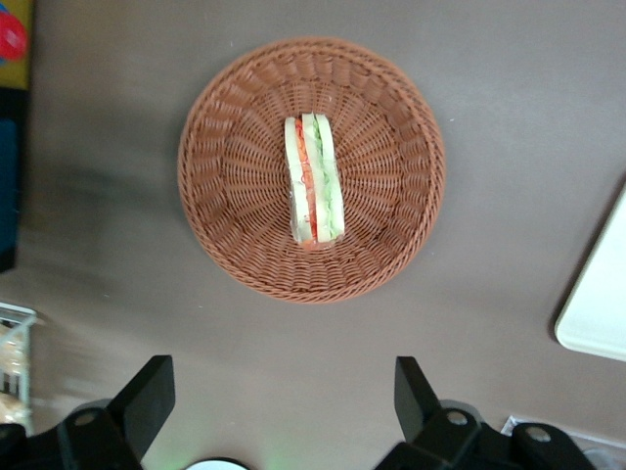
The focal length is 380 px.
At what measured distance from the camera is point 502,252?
0.497 m

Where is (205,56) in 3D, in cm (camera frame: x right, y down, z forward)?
(-12.5, -20.9, 43.0)

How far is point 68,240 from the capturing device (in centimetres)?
51.4

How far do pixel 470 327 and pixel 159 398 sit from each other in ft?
1.614

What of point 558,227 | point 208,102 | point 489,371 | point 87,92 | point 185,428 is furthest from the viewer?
point 185,428

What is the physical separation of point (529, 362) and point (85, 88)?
0.696 meters

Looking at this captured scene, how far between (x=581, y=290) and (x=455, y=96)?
311 millimetres

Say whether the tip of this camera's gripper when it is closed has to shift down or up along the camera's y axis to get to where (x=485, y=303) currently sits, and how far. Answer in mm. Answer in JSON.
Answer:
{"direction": "down", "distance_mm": 34}

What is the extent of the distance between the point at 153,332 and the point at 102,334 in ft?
0.258

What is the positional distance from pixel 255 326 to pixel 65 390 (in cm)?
33.7

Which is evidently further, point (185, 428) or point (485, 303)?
point (185, 428)

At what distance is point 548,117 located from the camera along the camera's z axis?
440mm

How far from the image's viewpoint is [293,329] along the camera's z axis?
54.9 centimetres

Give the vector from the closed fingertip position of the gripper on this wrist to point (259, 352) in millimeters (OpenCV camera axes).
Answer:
(-71, 114, 400)

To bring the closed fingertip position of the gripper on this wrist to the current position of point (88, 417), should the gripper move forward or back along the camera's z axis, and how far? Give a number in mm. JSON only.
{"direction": "back", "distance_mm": 58}

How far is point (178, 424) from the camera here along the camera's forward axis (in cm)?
61.6

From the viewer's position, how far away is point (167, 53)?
43.1 centimetres

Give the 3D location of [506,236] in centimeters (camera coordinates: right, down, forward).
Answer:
(24.7, -0.5, 49.0)

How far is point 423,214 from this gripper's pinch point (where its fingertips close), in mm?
309

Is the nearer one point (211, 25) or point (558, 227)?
point (211, 25)

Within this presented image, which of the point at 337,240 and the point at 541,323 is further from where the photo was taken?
the point at 541,323

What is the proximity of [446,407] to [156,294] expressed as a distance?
0.504 metres

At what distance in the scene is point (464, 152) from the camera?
456 mm

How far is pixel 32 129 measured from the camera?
465 millimetres

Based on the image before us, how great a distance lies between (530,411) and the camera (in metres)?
0.582

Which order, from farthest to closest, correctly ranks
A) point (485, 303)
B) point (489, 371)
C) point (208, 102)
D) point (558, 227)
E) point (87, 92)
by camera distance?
point (489, 371), point (485, 303), point (558, 227), point (87, 92), point (208, 102)

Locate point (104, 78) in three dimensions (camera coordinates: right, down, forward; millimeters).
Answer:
(-248, -189, 442)
